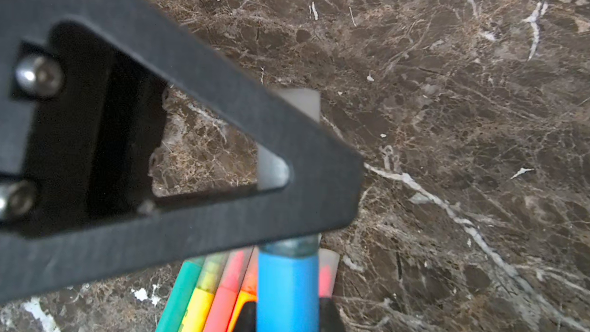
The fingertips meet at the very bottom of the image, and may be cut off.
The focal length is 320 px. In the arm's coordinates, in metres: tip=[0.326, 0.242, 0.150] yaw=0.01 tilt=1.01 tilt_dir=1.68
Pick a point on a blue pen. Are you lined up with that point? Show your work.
Blue pen: at (287, 311)
Where the gripper would land, going straight down: (289, 318)
Gap right in the image: about 0.003 m
Gap up in the image: about 0.000 m
Image right, in the arm's axes = (cos(yaw), sin(yaw)) = (cos(0.01), sin(0.01)) = (1.000, 0.010)
Image up, in the arm's axes = (-sin(yaw), cos(yaw)) = (-0.010, 1.000)
Move = gap right * image right + gap up * image up = 0.003 * (1.000, 0.010) + 0.000 * (-0.010, 1.000) = (0.003, 0.000) m
Target = tip + move = (0.326, 0.242) + (0.003, 0.000) = (0.329, 0.242) m
Distance to move = sqrt(0.003^2 + 0.000^2) = 0.003 m
Lined up (within 0.02 m)? 0.003 < 0.02, so yes
